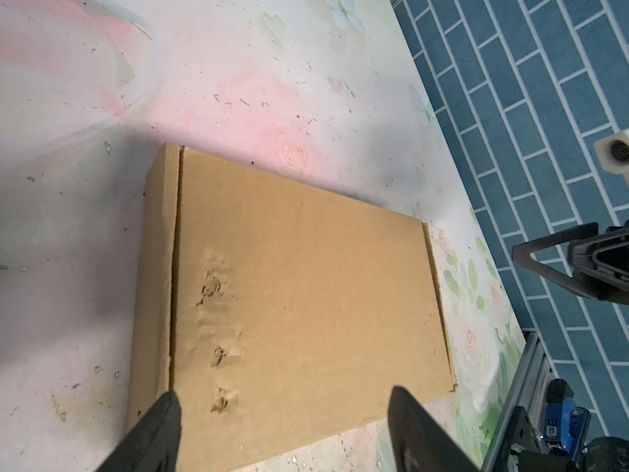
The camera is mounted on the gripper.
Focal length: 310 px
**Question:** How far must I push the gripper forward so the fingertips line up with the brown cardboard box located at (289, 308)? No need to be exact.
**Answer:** Something like 9 cm.

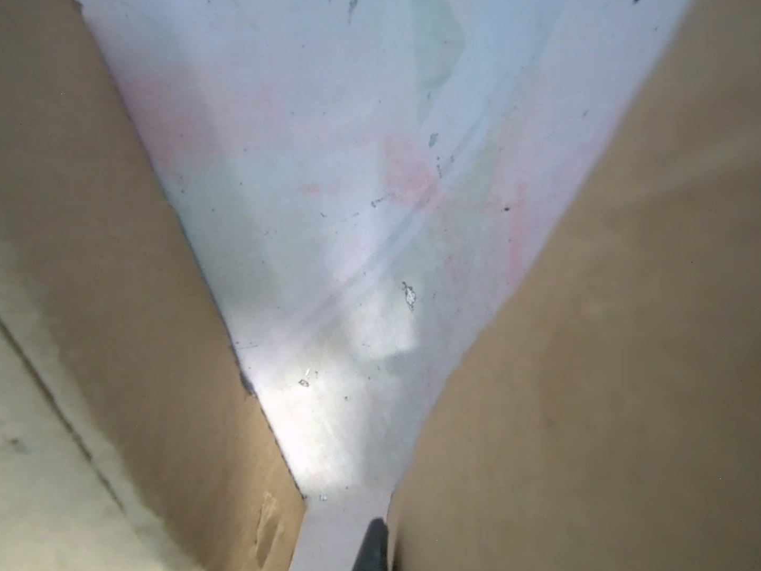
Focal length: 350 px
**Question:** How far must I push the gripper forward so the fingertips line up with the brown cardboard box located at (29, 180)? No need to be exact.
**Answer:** Something like 1 cm.

